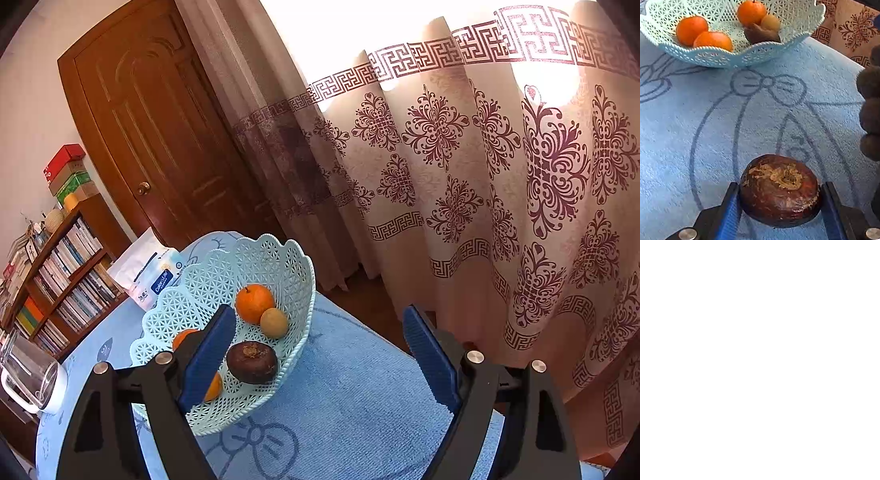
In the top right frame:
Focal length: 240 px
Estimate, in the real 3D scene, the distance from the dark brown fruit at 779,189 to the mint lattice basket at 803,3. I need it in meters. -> My estimate is 0.266 m.
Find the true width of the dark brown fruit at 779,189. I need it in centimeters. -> 3.9 cm
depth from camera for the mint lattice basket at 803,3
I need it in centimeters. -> Its depth is about 29.1 cm.
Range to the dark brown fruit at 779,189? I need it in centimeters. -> It's about 11.2 cm away.
